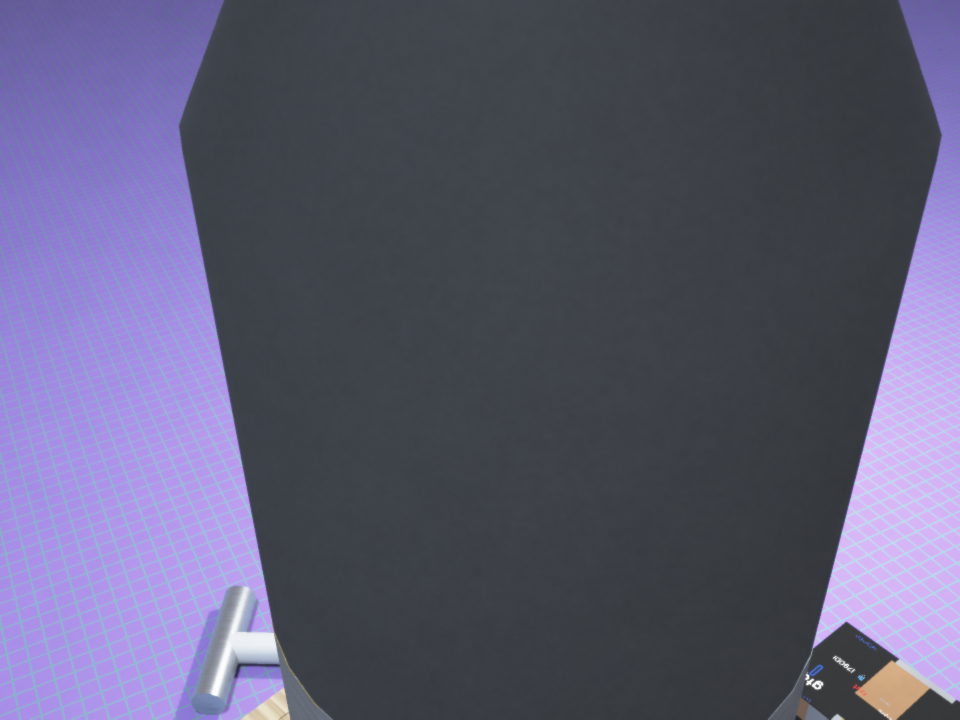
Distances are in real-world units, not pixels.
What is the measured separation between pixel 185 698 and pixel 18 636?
169 mm

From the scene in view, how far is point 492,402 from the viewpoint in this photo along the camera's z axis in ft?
0.321

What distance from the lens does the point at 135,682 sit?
2.745 ft

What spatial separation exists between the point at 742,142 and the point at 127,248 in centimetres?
144.4

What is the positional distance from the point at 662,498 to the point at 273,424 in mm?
44

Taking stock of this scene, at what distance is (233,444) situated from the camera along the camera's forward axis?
1.082m

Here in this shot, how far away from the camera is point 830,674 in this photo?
0.787m

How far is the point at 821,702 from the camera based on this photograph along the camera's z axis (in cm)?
76.7

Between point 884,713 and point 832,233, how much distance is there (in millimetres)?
763

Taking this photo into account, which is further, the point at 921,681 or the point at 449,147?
the point at 921,681

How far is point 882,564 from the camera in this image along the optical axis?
930 millimetres

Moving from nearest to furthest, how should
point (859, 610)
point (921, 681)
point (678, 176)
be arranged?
point (678, 176) < point (921, 681) < point (859, 610)

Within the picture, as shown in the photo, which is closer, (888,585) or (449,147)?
(449,147)

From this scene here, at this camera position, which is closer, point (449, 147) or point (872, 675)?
point (449, 147)

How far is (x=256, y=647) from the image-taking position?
32.87 inches

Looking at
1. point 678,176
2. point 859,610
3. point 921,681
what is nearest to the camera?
point 678,176

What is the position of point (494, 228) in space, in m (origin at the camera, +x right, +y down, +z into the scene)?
(0.001, -0.011, 0.089)

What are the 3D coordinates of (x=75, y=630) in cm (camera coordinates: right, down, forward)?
(-34.3, 23.0, 88.2)

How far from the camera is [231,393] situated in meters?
0.129

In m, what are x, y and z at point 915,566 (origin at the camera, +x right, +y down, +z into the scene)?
(0.389, 0.184, 0.928)

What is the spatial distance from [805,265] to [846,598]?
88.0 cm

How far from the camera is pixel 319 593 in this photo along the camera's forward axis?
12.8 centimetres

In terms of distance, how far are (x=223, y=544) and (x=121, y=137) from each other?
1.030m
